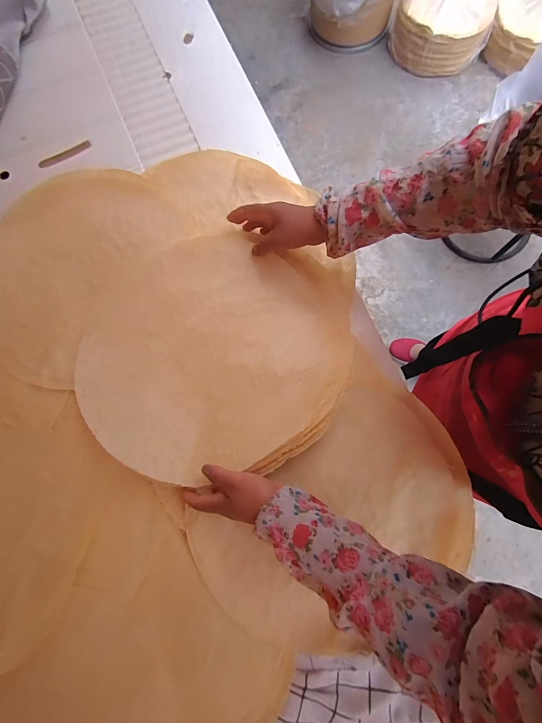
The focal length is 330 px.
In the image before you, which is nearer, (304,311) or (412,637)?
(412,637)

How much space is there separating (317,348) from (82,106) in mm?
642

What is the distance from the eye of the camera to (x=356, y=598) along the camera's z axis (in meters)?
0.31

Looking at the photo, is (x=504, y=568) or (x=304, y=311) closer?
(x=304, y=311)

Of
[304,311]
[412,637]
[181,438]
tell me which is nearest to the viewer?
[412,637]

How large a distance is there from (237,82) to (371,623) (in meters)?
0.85

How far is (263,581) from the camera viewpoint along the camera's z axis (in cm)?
44.4

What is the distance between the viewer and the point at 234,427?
454mm

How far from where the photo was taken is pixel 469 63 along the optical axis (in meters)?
1.43

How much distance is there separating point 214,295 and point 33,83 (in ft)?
1.86

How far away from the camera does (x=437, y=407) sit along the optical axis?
694 millimetres

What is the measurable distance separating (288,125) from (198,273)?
1337mm

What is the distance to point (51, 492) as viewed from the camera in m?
0.48

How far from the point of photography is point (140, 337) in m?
0.49

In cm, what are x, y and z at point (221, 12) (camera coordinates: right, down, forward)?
(-23.6, -165.9, 157.9)

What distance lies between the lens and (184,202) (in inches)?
22.61

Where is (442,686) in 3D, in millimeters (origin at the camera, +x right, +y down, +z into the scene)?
(135, 255, 259)

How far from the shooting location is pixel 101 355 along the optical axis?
481 millimetres

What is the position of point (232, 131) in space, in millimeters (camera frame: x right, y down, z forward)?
(-71, -423, 611)

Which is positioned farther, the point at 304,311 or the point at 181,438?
the point at 304,311

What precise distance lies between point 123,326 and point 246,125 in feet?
1.42

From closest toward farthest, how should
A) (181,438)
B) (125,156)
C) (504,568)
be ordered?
1. (181,438)
2. (125,156)
3. (504,568)

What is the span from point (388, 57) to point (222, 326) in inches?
68.60
